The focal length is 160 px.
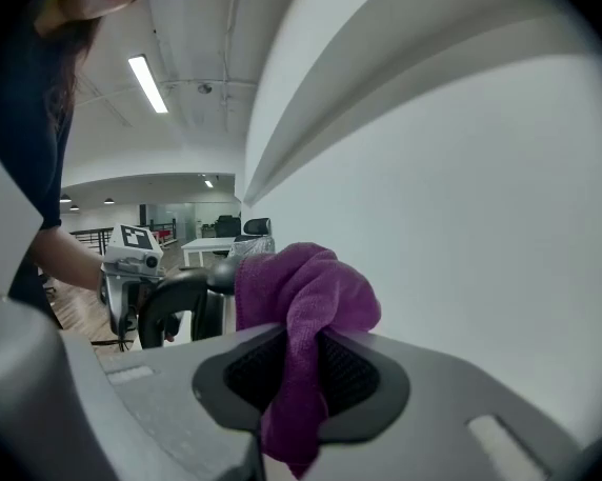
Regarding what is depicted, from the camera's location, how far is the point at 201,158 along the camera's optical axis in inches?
98.71

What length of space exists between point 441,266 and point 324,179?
421mm

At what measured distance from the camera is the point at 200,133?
239.9 cm

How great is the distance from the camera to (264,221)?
1292mm

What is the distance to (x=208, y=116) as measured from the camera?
2.123 m

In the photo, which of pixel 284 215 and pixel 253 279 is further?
pixel 284 215

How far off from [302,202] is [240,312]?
0.622 meters

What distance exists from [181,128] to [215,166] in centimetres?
106.1

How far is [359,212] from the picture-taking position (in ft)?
1.224

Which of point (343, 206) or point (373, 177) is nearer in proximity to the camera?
point (373, 177)

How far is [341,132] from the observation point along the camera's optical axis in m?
0.406

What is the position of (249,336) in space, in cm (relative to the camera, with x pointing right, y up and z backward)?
(-2.9, -5.3, -7.8)

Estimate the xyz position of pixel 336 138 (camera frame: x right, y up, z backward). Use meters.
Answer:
(0.107, 0.312, -0.434)

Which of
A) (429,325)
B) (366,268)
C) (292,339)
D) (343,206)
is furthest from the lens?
(343,206)

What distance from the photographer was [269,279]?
112 millimetres

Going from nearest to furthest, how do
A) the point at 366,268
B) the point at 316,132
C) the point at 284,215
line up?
1. the point at 366,268
2. the point at 316,132
3. the point at 284,215

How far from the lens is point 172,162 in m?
2.308

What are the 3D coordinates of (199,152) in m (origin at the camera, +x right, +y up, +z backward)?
(-1.890, 1.671, -2.472)

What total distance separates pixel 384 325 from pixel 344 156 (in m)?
0.443

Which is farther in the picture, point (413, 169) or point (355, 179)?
point (355, 179)

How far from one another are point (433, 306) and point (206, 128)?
3746 millimetres

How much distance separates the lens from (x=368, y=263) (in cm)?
35.0
